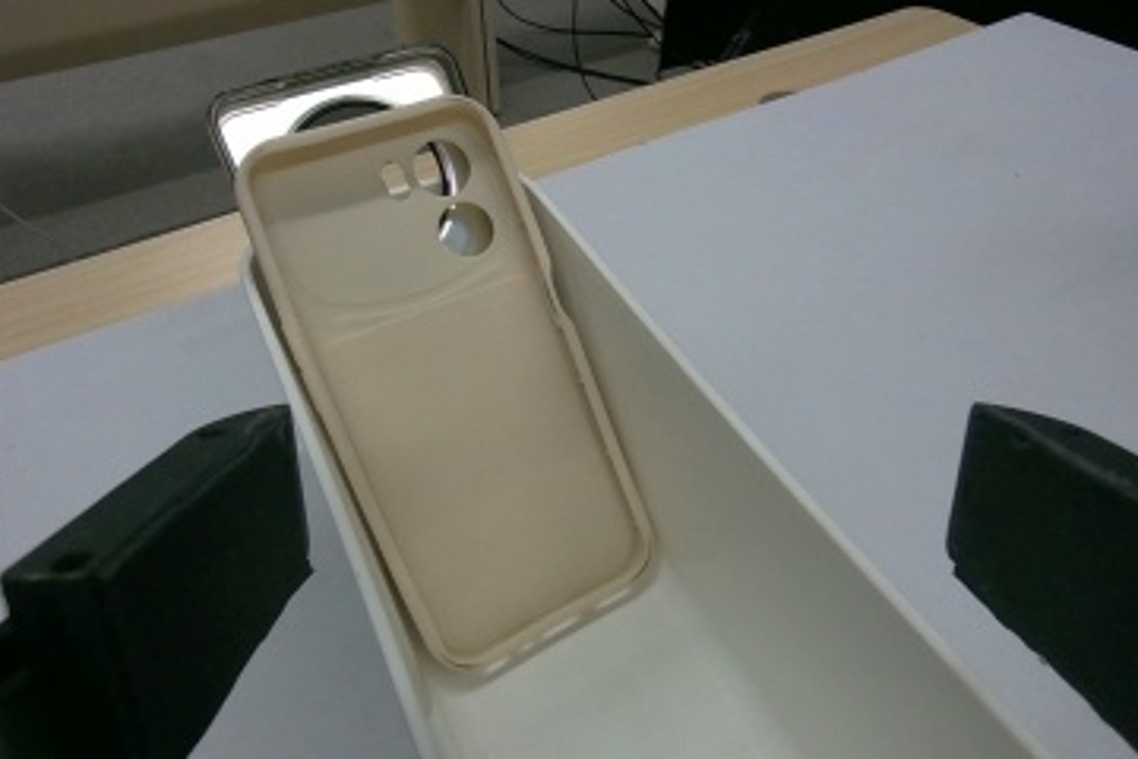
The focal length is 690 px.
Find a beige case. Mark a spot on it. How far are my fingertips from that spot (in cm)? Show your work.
Where the fingertips would meet: pixel (630, 425), depth ≈ 11.4 cm
Beige case: pixel (403, 257), depth ≈ 21.3 cm
Forward = object depth - fingertip depth = 21.3 - 11.4 = 9.9 cm
Right of the fingertips ≈ -6.2 cm
Down from the fingertips ≈ -4.6 cm
Total distance = √(forward² + right² + down²) = √(9.9² + (-6.2)² + (-4.6)²) = 12.6 cm
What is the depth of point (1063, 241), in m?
0.369
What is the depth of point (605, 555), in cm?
22.8
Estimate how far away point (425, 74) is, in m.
0.219
